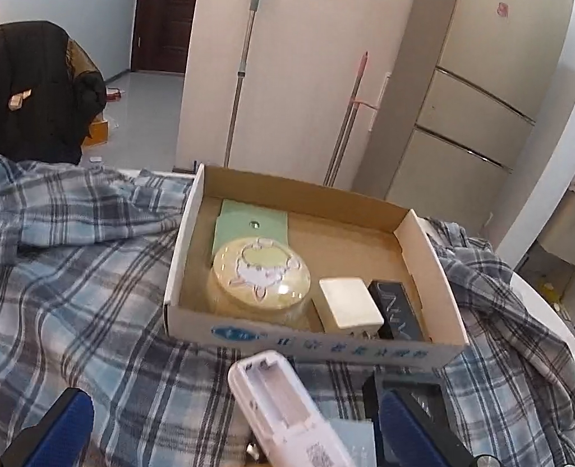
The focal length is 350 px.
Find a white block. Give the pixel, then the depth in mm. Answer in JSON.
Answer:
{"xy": [348, 302], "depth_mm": 271}

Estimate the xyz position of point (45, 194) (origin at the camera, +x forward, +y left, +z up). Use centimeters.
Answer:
(27.7, 23.2, 4.8)

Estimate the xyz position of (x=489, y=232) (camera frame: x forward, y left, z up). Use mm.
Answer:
(1670, -1115, 48)

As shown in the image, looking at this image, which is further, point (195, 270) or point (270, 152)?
point (270, 152)

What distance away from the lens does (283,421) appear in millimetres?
168

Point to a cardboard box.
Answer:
(182, 271)

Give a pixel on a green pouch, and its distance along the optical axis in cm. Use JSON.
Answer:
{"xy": [252, 223], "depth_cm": 33.8}

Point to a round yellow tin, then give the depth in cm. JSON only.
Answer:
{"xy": [261, 271], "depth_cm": 23.1}

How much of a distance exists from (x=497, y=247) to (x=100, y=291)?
6.135 feet

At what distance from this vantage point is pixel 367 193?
1.610 m

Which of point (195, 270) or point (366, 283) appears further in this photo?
point (366, 283)

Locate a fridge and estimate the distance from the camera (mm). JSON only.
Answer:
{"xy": [479, 64], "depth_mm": 1021}

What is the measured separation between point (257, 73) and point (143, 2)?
3047 mm

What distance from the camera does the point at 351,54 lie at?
1.452 meters

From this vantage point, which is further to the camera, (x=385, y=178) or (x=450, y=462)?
(x=385, y=178)

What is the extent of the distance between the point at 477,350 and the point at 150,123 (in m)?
2.596

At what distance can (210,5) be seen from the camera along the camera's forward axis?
129.9 cm

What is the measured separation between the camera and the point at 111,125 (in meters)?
2.253

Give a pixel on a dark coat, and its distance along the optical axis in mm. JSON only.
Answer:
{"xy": [25, 92], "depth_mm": 958}

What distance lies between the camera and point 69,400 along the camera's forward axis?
77 mm

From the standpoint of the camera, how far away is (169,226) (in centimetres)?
31.8

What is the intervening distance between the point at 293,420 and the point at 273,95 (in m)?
1.595

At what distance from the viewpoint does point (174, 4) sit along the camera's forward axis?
324.0cm
